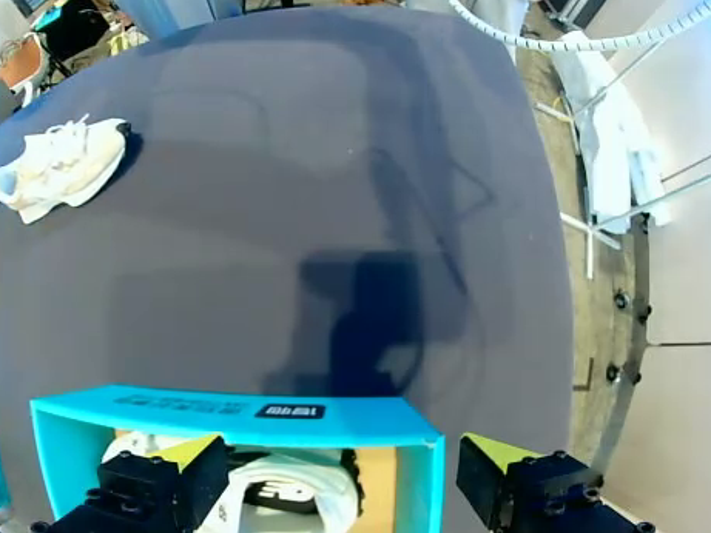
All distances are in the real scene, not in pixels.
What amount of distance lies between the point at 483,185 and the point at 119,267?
477 mm

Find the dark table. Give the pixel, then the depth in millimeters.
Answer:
(364, 154), 386 millimeters

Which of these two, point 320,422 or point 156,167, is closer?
point 320,422

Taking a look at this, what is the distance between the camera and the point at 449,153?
39.4cm

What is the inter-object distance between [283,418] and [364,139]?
0.330m

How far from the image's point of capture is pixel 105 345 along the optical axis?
32.0 cm

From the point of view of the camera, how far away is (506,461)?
0.078 m

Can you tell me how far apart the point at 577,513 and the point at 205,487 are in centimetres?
10.5

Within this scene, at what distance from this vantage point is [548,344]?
0.346 m

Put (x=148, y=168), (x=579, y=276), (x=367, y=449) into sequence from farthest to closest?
1. (x=579, y=276)
2. (x=148, y=168)
3. (x=367, y=449)

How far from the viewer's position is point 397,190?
377mm

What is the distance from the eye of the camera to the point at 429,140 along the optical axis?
1.300 ft

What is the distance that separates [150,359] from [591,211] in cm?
161.0

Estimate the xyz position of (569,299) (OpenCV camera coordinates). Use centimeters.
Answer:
(28.2, 3.3, 36.1)

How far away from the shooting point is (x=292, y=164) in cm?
38.0

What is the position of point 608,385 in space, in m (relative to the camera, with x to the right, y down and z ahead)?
(1.166, 0.486, 1.082)

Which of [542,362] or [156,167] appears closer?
[542,362]

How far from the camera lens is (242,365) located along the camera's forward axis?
32.5 cm

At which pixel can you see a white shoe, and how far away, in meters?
(287, 502), 0.248 meters
